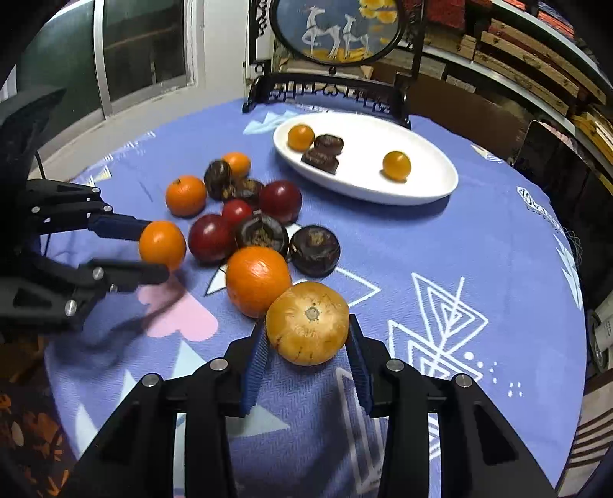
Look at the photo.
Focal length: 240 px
<question>Which is the more distant of the spot at pixel (238, 357) and the spot at pixel (265, 115)?
1) the spot at pixel (265, 115)
2) the spot at pixel (238, 357)</question>
<answer>1) the spot at pixel (265, 115)</answer>
<question>Which has the larger depth value, the spot at pixel (242, 146) or the spot at pixel (242, 308)?
1) the spot at pixel (242, 308)
2) the spot at pixel (242, 146)</question>
<answer>2) the spot at pixel (242, 146)</answer>
<question>Can you tell how far the spot at pixel (281, 241) is from the camera?
1) 9.3cm
2) 17.6cm</question>
<answer>2) 17.6cm</answer>
<question>Estimate how far from the lens the spot at pixel (217, 312) is.
1) 31.1cm
2) 15.8cm
3) 61.2cm</question>
<answer>2) 15.8cm</answer>
